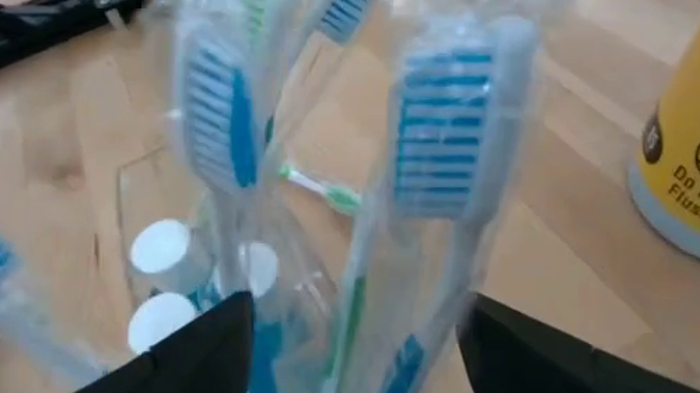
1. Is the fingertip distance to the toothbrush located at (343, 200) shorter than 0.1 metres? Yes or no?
No.
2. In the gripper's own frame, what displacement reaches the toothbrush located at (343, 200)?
0.004 metres to the right / 0.021 metres down / 0.168 metres forward.
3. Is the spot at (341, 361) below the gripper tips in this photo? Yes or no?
Yes.
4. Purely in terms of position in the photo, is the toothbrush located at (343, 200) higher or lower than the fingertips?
Higher.
